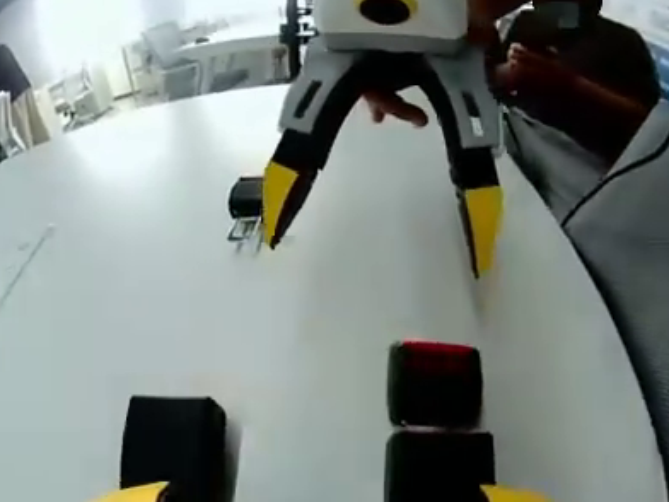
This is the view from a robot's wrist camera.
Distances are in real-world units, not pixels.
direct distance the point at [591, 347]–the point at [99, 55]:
525 cm
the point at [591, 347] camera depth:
20 cm
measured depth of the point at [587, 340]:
20 cm
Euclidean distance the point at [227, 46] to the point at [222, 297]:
219 cm
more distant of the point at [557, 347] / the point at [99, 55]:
The point at [99, 55]
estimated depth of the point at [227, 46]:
190 cm
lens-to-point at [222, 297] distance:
24 cm
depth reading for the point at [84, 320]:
23 cm
